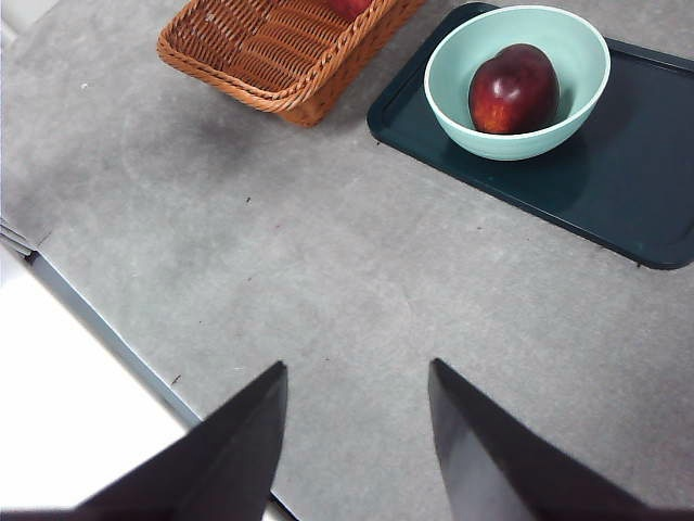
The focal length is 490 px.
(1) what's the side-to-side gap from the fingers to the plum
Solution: right by 10.5 cm
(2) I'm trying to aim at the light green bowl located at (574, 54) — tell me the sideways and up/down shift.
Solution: right by 15.5 cm and up by 8.1 cm
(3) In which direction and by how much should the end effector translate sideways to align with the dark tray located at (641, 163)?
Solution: right by 19.7 cm
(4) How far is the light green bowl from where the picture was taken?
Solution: approximately 35.0 cm
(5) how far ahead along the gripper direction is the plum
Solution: approximately 24.4 cm
